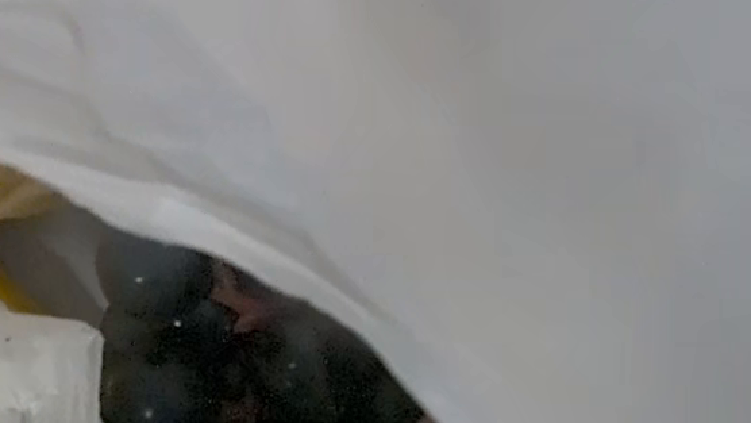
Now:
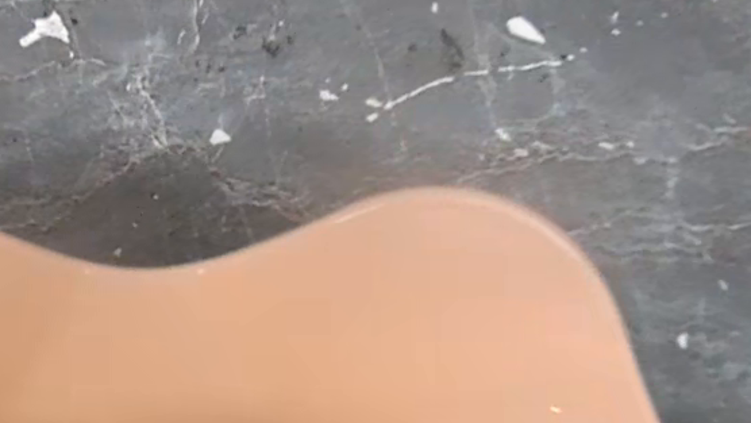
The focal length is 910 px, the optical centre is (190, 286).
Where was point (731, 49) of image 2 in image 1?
out of view
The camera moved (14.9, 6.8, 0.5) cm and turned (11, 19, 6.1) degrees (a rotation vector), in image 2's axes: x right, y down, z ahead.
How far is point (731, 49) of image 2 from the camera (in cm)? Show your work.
Match in image 1: out of view, so can't triangulate
Depth ≈ 21.6 cm
